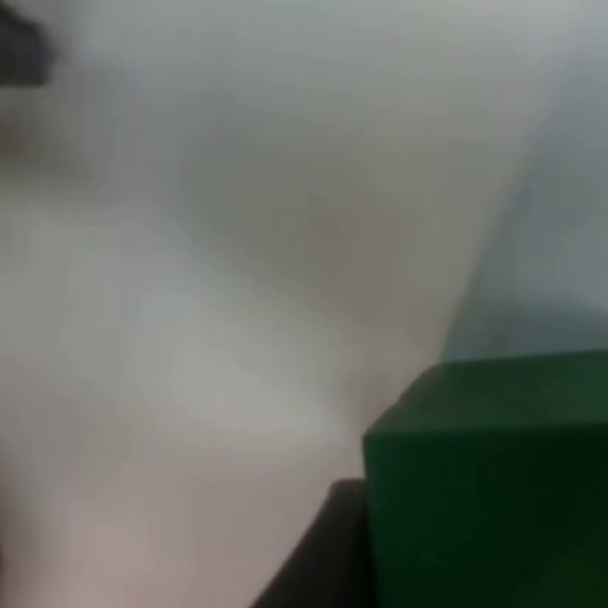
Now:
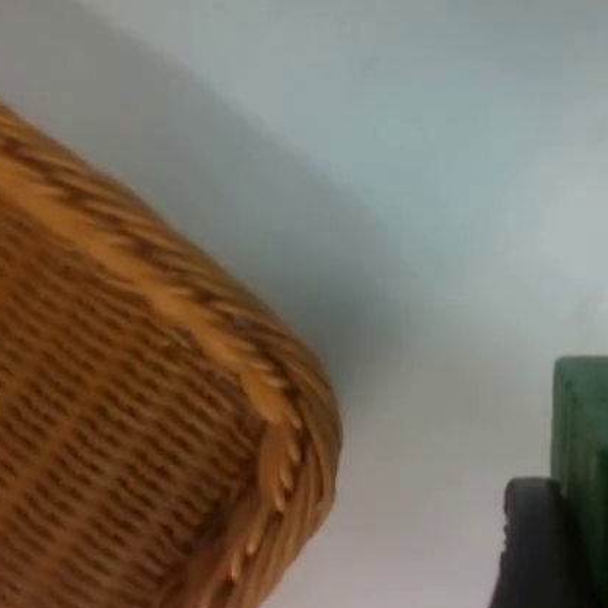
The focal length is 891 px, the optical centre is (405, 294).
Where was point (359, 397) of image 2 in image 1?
[86, 490]
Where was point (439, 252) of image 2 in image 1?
[186, 196]
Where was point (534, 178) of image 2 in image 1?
[343, 17]
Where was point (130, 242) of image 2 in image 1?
out of view
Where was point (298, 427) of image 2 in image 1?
out of view
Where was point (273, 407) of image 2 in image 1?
out of view
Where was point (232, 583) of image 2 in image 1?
out of view
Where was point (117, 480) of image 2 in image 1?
out of view
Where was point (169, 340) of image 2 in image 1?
out of view
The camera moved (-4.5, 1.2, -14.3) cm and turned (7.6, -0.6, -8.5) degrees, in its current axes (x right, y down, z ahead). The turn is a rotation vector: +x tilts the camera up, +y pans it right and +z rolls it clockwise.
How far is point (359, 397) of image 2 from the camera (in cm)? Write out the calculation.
Match in image 1: (86, 490)
Lens distortion: small
Corrected for the turn = (86, 490) rotated by (-7.6, 0.6, 8.5) degrees = (50, 566)
Disparity in x = 50 - 359 = -309 px
Pixels from centre = 50 - 405 = -355 px
Depth = (focal length * move right - pixels from centre * move ahead) / disparity = (891 * (-4.5) - (-355) * (-14.3)) / (-309) = (-4009.5 - 5076.5) / (-309) = -9086 / (-309) = 29.4 cm
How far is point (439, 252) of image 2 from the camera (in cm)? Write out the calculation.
Match in image 1: (186, 196)
Lens distortion: small
Corrected for the turn = (186, 196) rotated by (-7.6, 0.6, 8.5) degrees = (206, 284)
Disparity in x = 206 - 439 = -233 px
Pixels from centre = 206 - 405 = -199 px
Depth = (focal length * move right - pixels from centre * move ahead) / disparity = (891 * (-4.5) - (-199) * (-14.3)) / (-233) = (-4009.5 - 2845.7) / (-233) = -6855.2 / (-233) = 29.4 cm
